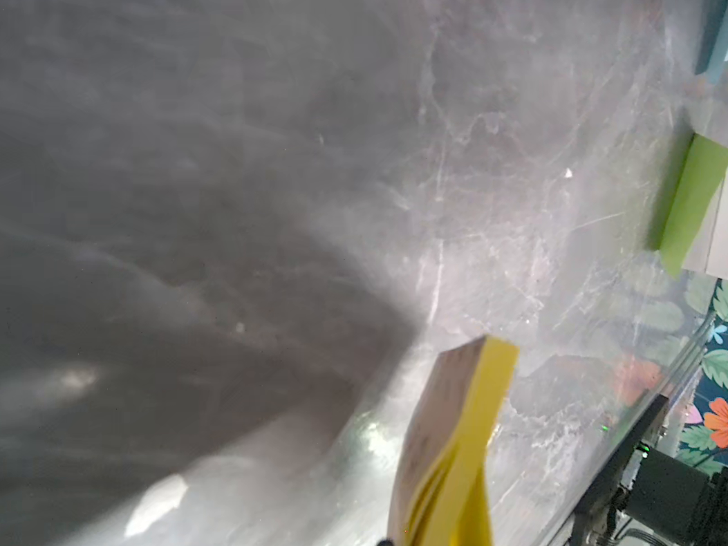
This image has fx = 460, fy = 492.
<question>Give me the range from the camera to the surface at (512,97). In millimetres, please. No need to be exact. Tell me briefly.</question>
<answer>Roughly 142 mm from the viewpoint.</answer>
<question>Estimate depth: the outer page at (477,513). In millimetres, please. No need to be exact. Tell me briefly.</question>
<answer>That's 78 mm.</answer>
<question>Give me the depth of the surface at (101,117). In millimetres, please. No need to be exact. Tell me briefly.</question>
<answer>Somewhere near 76 mm.</answer>
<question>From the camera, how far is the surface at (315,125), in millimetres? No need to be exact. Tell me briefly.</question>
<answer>99 mm.</answer>
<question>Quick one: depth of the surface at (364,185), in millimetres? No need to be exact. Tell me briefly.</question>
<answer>Around 112 mm.</answer>
